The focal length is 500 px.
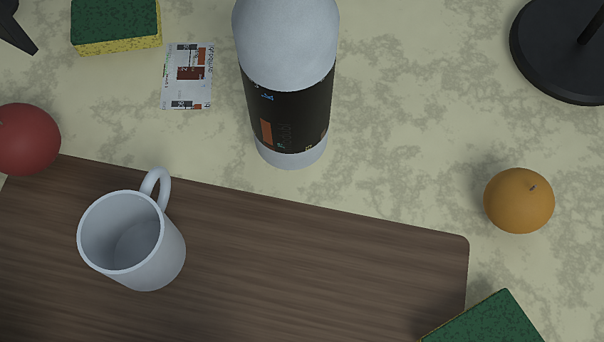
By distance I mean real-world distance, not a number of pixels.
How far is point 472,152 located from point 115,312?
378mm

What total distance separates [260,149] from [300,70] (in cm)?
16.3

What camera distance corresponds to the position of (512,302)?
1.411 feet

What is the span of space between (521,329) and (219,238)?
27.8cm

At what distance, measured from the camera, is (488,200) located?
1.508 ft

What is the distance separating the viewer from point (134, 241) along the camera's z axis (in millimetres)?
475

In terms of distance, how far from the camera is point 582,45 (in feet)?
1.790

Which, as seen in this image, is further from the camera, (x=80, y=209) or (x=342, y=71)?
(x=342, y=71)

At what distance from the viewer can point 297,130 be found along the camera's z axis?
42.8cm

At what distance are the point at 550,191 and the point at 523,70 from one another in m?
0.160

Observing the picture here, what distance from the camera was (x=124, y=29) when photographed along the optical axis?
1.779 feet

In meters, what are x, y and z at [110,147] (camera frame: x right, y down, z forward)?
(-0.197, -0.025, 0.519)

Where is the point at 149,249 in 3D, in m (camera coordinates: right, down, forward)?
(-0.143, 0.074, 0.472)

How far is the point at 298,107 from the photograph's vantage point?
394 mm

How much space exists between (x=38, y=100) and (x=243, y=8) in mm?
327

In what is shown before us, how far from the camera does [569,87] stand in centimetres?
52.5

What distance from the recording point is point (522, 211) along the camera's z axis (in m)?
0.438

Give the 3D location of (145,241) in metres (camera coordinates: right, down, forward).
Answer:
(-0.148, 0.066, 0.476)

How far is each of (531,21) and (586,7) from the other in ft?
0.222
